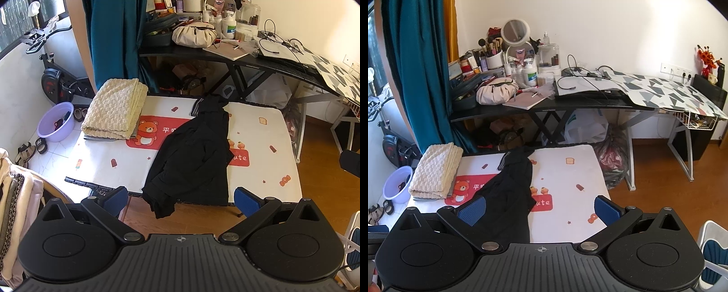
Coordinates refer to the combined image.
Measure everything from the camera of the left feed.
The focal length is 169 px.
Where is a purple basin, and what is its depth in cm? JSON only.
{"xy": [56, 122], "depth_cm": 149.7}
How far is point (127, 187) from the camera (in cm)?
54.8
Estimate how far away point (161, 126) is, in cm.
69.3
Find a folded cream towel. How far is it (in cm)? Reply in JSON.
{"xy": [116, 108], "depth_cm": 65.2}
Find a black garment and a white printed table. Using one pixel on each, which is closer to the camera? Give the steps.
Black garment: pixel (196, 155), depth ≈ 58.1 cm
White printed table: pixel (266, 139), depth ≈ 64.7 cm
Depths: 58.1 < 64.7
Answer: black garment
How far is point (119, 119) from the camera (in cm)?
62.3
